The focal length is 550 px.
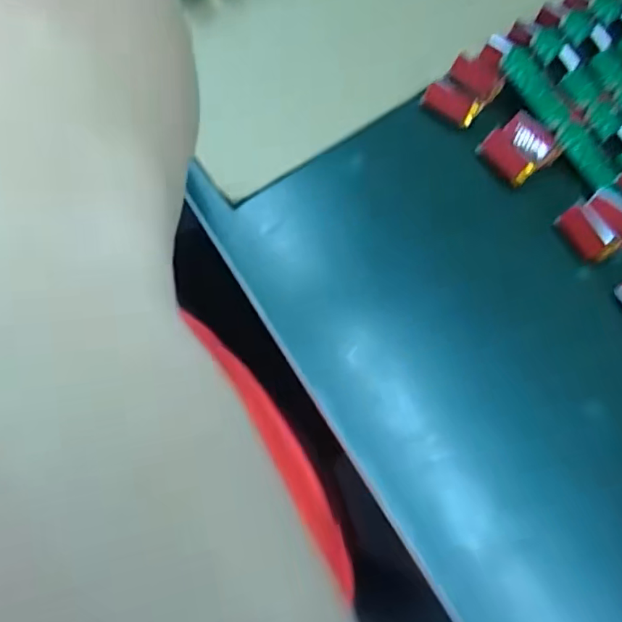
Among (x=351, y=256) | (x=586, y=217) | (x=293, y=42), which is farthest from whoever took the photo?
(x=293, y=42)

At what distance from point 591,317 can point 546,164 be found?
8.4cm

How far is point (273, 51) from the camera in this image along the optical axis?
39.3 cm

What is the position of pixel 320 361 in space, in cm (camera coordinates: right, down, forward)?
(0.5, 3.0, 32.5)

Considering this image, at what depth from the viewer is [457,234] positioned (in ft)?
0.976

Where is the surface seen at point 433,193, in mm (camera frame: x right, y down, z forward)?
(66, -63, 298)

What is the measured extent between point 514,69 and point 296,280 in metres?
0.162

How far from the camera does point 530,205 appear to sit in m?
0.293

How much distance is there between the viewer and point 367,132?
0.981ft

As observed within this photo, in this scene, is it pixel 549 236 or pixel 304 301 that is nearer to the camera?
pixel 549 236

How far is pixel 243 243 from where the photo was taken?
30.5 centimetres

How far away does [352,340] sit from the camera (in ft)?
1.056

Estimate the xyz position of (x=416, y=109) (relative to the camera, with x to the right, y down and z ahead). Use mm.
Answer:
(58, -111, 306)

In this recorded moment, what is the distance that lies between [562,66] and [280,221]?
165 millimetres

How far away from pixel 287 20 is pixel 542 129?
0.187 m

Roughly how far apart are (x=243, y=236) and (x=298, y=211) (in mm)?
33

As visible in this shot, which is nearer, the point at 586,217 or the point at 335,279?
the point at 586,217

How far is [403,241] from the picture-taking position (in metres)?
0.303

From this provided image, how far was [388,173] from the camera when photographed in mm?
297

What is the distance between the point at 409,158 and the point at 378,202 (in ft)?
0.096

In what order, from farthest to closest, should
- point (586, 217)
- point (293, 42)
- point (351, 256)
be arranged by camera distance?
point (293, 42) > point (351, 256) > point (586, 217)

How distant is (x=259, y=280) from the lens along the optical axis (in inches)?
12.38
